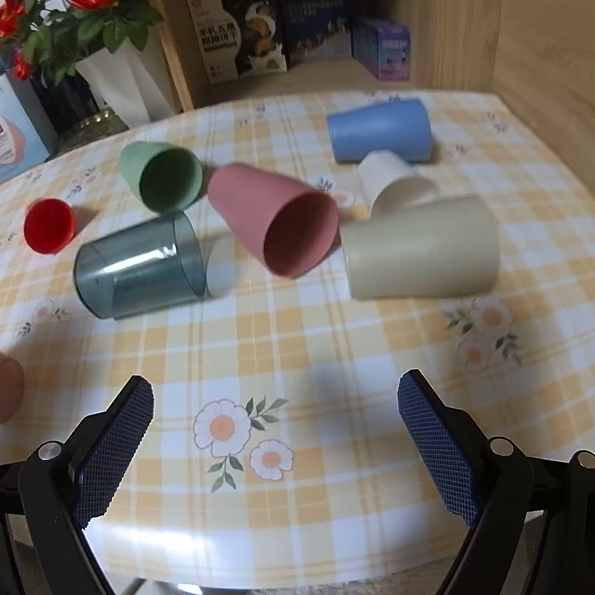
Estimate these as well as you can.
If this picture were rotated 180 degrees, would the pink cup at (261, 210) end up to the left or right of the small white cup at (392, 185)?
right
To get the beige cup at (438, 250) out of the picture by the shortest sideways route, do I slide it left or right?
right
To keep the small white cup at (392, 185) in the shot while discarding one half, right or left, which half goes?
left
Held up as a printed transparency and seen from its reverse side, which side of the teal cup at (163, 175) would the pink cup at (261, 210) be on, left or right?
left
